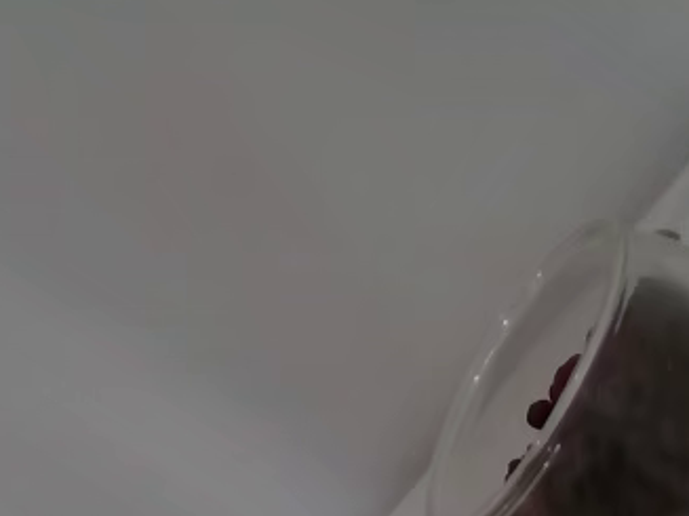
measured depth of point column 266, row 390	0.63 m
estimated depth of point column 656, row 125	0.51 m
viewer distance to point column 57, row 100	0.57 m
spatial distance point column 656, row 125 to point column 260, row 43	0.16 m
est. distance point column 668, row 222 to point column 272, row 144	0.17 m
